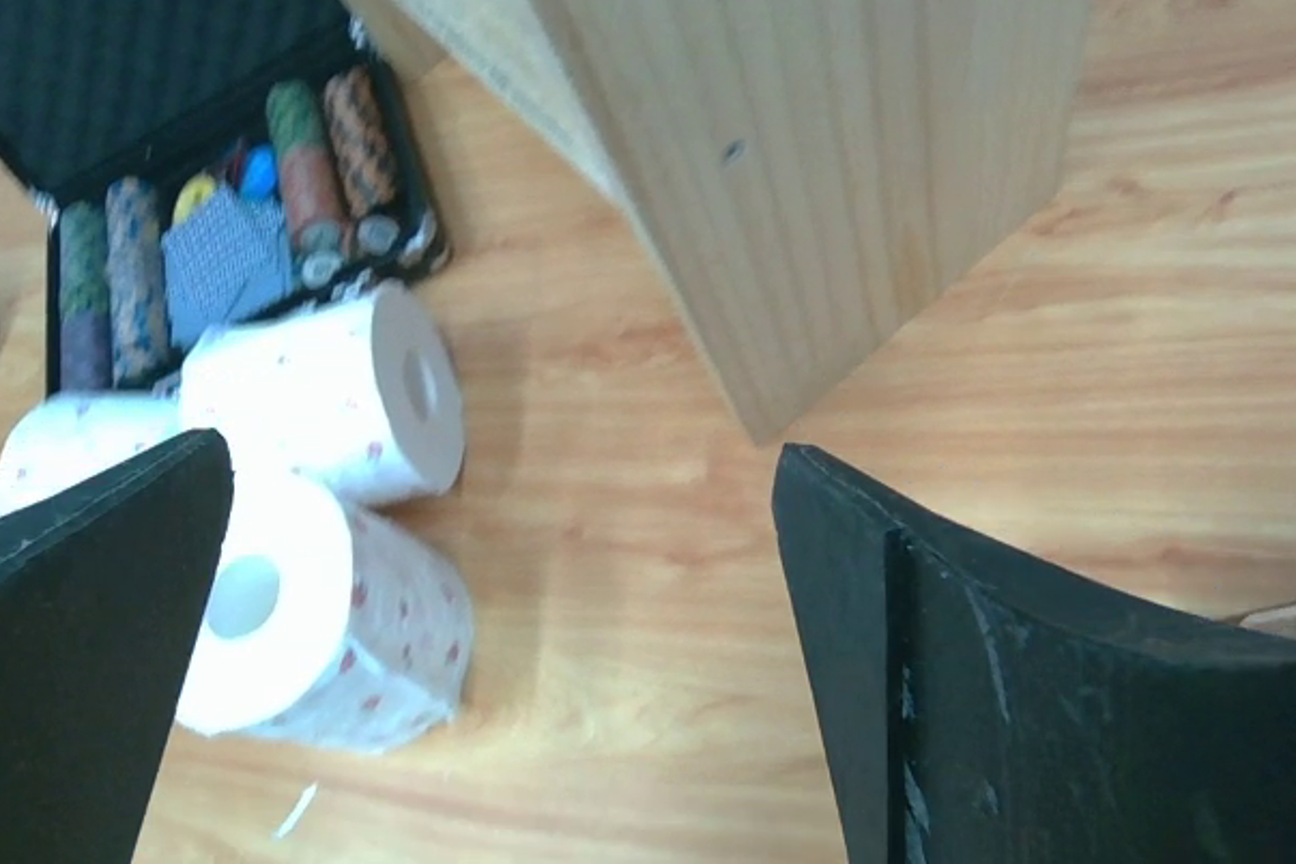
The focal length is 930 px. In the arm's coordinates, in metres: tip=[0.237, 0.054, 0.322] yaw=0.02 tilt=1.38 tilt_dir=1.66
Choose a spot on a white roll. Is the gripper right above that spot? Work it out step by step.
White roll: at (338, 622)
Where the gripper would land: (781, 696)
Error right in the image ≈ -0.158 m
Error up in the image ≈ 0.023 m
Image right, in the arm's axes = (cos(yaw), sin(yaw)) = (cos(0.02), sin(0.02)) = (1.000, 0.020)
Image up, in the arm's axes = (-sin(yaw), cos(yaw)) = (-0.020, 1.000)
Move = error right × image right + error up × image up = -0.158 × (1.000, 0.020) + 0.023 × (-0.020, 1.000) = (-0.158, 0.020) m
New position = tip + move = (0.237, 0.054) + (-0.158, 0.020) = (0.079, 0.074) m
Length of the move = √((-0.158)² + 0.020²) = 0.159 m
Lined up (within 0.02 m)? 0.159 ≥ 0.02, so no
